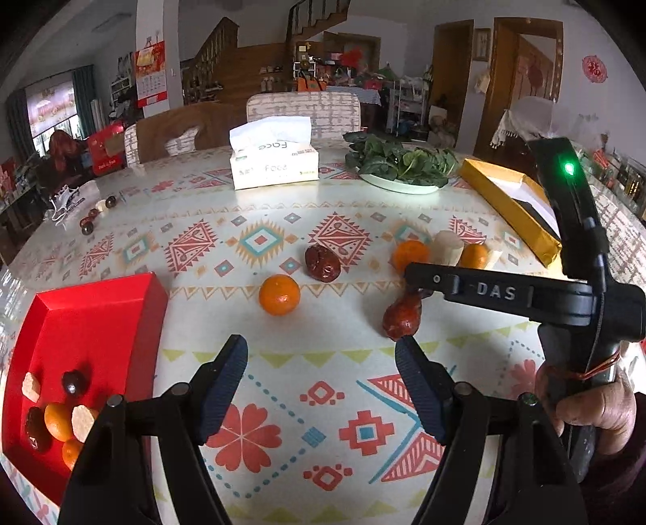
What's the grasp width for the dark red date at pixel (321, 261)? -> Roughly 1.5 inches.
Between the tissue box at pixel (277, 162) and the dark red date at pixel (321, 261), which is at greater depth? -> It's the tissue box.
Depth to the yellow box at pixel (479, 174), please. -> It's roughly 15.2 inches from the lens.
